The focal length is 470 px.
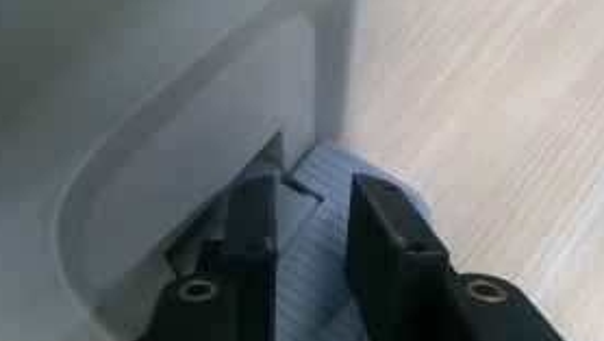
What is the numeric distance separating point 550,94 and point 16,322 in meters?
0.162

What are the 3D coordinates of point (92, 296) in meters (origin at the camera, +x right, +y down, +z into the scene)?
(-0.033, 0.020, 0.072)

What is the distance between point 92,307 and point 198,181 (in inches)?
1.05

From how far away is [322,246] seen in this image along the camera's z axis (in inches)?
4.30

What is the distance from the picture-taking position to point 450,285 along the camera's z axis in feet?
0.234

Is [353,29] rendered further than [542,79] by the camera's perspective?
No

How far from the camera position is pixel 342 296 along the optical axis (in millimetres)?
101

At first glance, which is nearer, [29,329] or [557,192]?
[29,329]

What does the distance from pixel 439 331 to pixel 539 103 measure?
113 mm

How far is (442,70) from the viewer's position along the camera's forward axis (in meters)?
0.170

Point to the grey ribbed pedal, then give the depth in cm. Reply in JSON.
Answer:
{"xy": [316, 339], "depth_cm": 10.3}

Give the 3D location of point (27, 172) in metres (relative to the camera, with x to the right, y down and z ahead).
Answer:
(-0.036, 0.000, 0.059)

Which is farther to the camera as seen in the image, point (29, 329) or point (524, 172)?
point (524, 172)

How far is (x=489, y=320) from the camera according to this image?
0.063 m

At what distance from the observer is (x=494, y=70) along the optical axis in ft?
0.553

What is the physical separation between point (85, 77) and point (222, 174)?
33mm

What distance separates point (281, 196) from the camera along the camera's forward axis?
0.124 m

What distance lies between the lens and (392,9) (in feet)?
0.637
